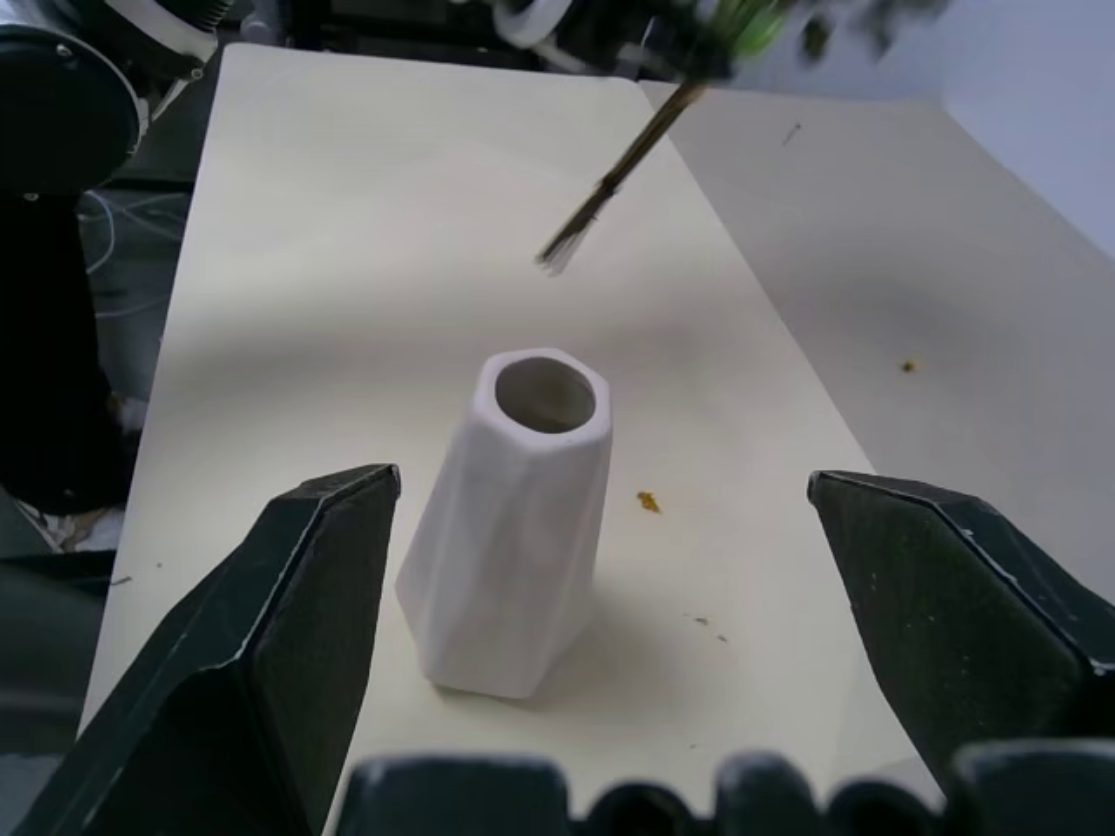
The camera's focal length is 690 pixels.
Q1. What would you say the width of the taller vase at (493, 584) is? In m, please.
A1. 0.06 metres

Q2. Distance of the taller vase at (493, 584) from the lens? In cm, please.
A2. 23 centimetres

